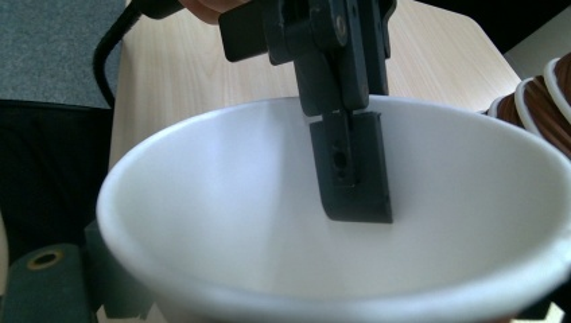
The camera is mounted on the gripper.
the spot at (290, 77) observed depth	296mm
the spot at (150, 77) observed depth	238mm
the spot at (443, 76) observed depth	409mm
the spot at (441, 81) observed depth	400mm
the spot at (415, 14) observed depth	486mm
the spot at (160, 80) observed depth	240mm
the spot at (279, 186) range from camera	115mm
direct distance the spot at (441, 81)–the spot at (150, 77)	365mm
